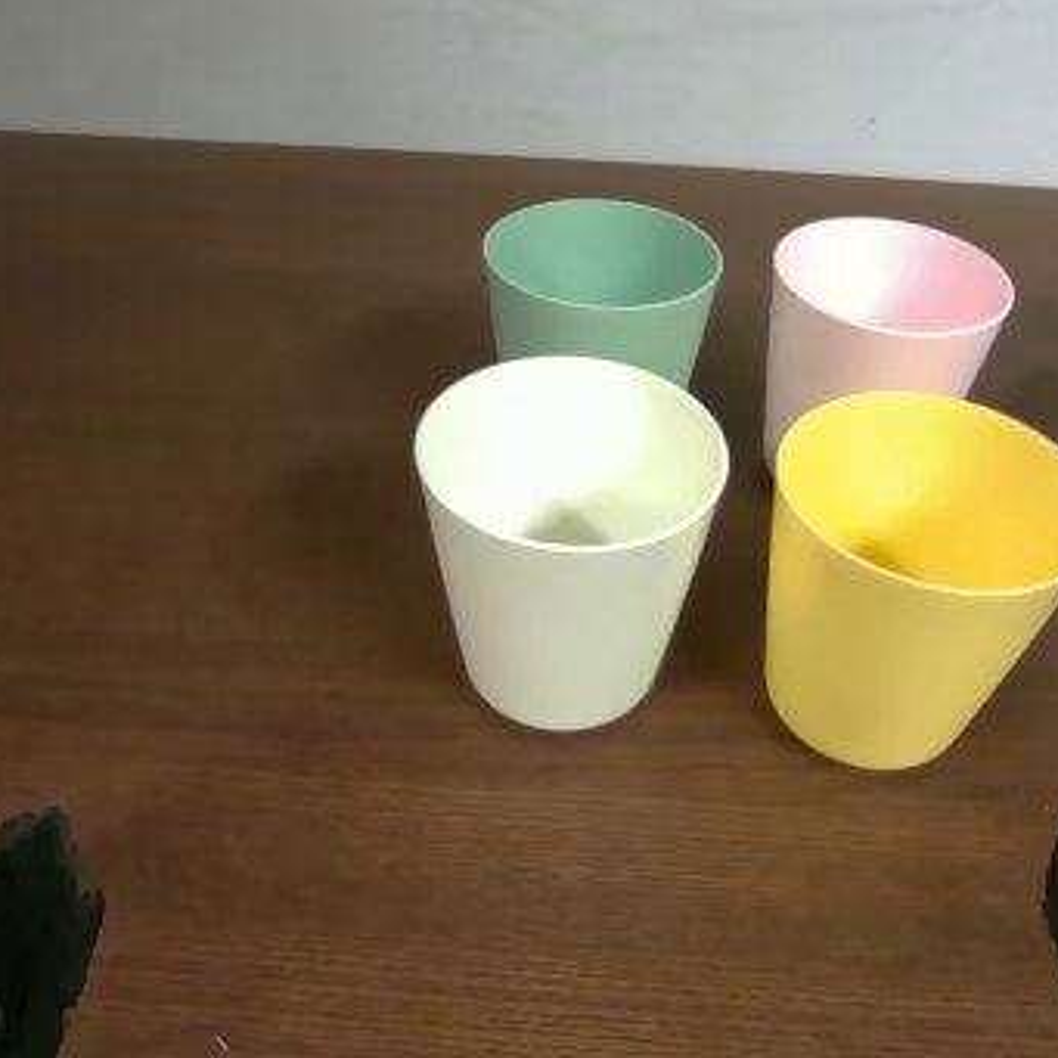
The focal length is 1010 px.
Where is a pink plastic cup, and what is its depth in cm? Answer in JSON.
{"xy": [892, 296], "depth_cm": 36.0}
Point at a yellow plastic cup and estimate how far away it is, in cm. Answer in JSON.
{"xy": [938, 510], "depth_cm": 28.7}
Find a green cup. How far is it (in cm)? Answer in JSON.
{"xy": [600, 265], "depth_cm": 36.6}
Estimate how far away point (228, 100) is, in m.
0.59
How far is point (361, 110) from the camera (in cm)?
59.1
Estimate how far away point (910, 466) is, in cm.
28.4
